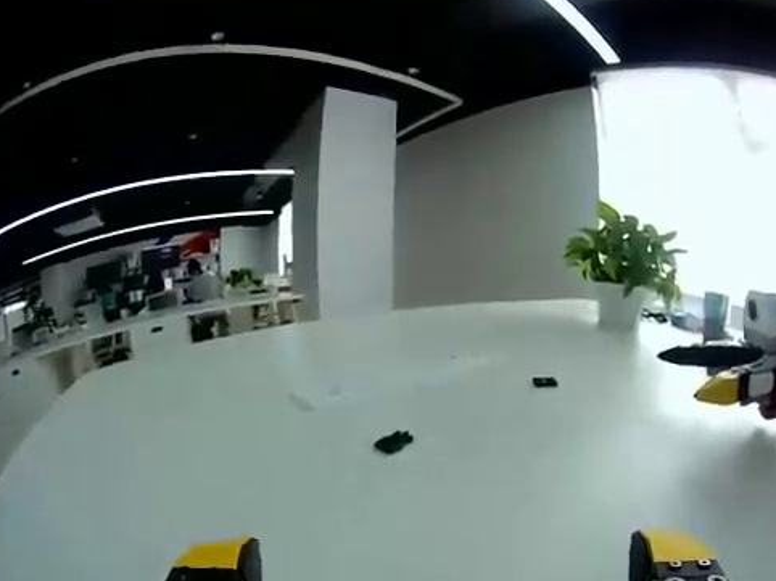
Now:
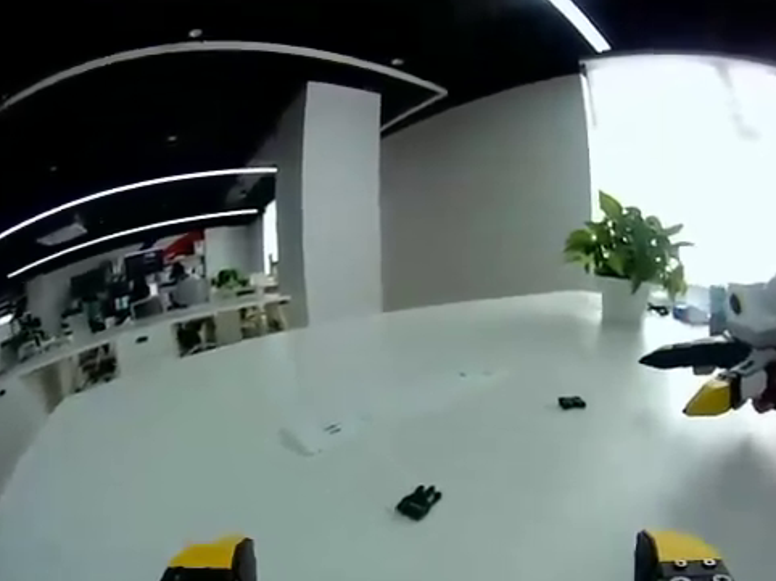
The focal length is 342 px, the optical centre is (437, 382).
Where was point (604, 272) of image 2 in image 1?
[600, 278]
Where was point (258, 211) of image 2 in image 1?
[274, 212]
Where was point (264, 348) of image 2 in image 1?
[275, 336]
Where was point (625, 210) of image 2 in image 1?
[623, 218]
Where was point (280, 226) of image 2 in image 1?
[296, 227]
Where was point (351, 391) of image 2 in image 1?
[353, 370]
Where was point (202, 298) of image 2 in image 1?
[216, 294]
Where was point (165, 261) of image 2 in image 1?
[180, 257]
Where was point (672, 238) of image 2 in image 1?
[666, 245]
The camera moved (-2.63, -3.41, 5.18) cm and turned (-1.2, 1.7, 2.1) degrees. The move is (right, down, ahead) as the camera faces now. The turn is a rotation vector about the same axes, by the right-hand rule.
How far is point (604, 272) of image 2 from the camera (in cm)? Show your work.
Match in image 1: (600, 278)
Lens distortion: too large to triangulate
Estimated depth ≈ 83.8 cm
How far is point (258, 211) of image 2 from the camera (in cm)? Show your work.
Match in image 1: (274, 212)
Lens distortion: too large to triangulate
Estimated depth ≈ 518.9 cm
